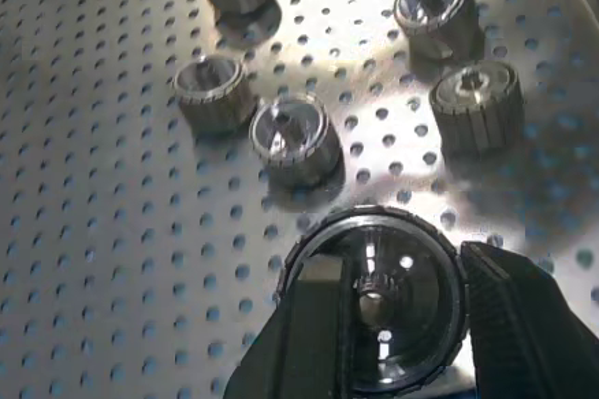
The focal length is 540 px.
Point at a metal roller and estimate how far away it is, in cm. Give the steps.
Location: (476, 103)
Opposite edges: (435, 118), (521, 97)
Span in the image = sqrt((521 - 435)^2 + (118 - 97)^2) = 89 px
Actual span: about 3.6 cm
Distance = focal length * actual span / span in the image = 540 * 3.6 / 89 = 21.8 cm
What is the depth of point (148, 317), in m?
0.234
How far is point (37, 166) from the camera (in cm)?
28.7
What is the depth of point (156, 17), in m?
0.316
